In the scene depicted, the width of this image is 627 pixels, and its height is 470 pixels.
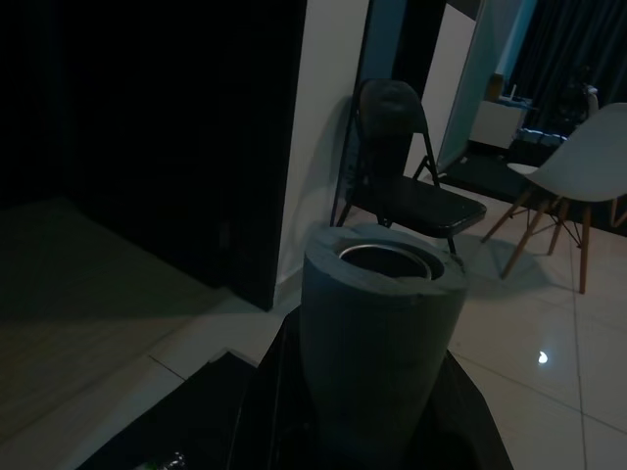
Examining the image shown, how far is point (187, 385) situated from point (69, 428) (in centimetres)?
23.3

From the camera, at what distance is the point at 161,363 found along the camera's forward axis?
93.6cm

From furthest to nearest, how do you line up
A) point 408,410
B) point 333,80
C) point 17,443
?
point 333,80, point 17,443, point 408,410

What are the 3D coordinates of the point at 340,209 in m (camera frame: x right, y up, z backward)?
(0.102, 0.079, -1.458)

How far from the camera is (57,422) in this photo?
0.79 metres

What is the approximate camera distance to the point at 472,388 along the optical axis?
0.07m

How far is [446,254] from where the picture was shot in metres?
0.07

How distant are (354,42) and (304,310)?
1111mm

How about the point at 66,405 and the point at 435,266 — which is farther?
the point at 66,405

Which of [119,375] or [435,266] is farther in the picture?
[119,375]

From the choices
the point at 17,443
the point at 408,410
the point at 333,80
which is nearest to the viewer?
the point at 408,410

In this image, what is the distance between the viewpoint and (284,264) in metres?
1.16

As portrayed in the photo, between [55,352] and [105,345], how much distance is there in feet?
0.34

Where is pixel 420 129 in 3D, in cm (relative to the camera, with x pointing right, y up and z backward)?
(34.9, 32.6, -127.1)

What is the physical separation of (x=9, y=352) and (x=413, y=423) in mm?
1132

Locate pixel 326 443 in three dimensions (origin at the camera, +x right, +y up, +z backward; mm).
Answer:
(2, -35, -65)

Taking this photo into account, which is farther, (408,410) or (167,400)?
(167,400)

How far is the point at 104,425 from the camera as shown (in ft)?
2.59

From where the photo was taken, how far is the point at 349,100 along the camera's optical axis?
3.727ft

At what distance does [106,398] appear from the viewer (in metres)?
0.84

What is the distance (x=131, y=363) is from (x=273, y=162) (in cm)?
58.7

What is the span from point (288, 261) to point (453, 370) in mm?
1112

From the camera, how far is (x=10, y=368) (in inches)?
34.24
